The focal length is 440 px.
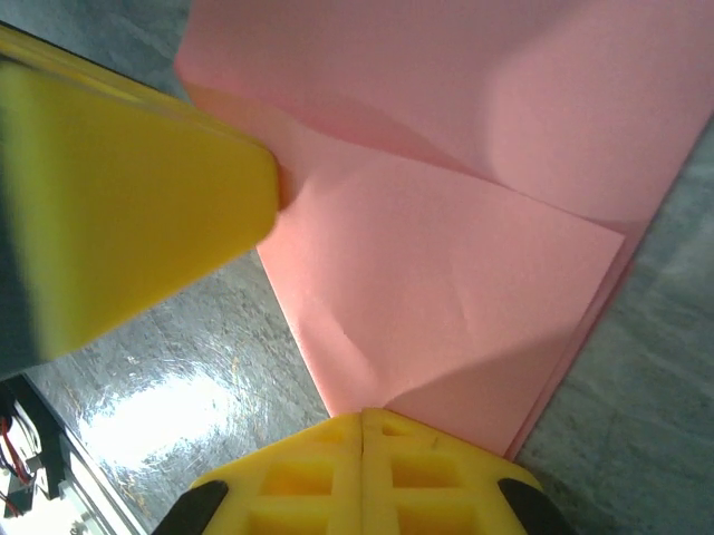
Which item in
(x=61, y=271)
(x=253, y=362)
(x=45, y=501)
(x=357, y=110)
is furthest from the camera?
(x=45, y=501)

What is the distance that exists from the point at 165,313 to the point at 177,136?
96mm

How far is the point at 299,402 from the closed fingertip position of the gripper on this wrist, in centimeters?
2.2

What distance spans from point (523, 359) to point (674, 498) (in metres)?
0.027

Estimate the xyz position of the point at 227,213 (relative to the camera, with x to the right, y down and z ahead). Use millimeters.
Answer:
(-21, -9, 70)

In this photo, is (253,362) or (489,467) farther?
(253,362)

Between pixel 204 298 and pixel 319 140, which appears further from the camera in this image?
pixel 204 298

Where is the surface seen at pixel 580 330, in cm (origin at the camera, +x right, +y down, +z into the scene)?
(3.2, 0.9, 6.3)

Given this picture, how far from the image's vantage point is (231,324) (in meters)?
0.120

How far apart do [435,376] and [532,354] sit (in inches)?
0.74

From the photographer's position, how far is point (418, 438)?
0.077 metres

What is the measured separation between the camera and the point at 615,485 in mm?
65

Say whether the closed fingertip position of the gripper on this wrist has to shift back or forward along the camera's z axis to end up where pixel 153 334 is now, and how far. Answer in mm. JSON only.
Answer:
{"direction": "forward", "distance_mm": 59}

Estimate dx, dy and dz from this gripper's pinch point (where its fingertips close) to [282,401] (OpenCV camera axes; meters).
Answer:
(-0.021, -0.001, 0.020)

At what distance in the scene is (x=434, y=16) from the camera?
6.6cm

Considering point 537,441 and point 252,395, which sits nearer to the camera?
point 537,441

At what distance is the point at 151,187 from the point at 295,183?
0.036m

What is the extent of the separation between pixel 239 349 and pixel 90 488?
214 mm

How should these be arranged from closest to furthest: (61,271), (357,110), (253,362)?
(61,271)
(357,110)
(253,362)

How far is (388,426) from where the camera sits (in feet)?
0.270

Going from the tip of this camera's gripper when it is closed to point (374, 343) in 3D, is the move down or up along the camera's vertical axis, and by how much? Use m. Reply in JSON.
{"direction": "up", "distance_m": 0.020}

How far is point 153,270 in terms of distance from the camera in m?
0.062

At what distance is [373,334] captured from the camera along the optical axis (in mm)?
87

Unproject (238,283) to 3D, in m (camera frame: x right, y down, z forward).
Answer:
(-0.031, 0.004, 0.113)

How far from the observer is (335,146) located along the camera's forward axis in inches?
3.27

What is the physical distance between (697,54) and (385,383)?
7.0 centimetres

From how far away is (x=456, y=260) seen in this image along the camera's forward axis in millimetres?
73
